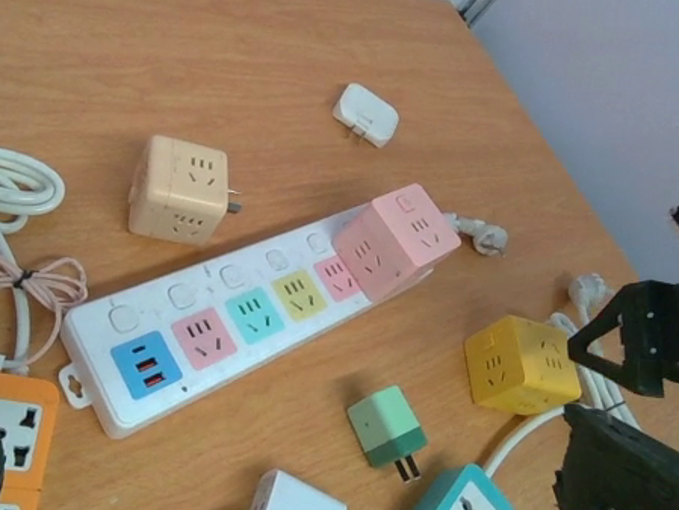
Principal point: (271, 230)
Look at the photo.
Question: Quick one: the long white power strip relative to the gripper fingertips, in cm, axes x right, y down, z forward?
Answer: (-7.0, 3.5, 26.4)

Question: Find the tan cube plug in the camera frame (x right, y down, z forward) and report its coordinates in cm.
Answer: (-6.1, -3.2, 39.9)

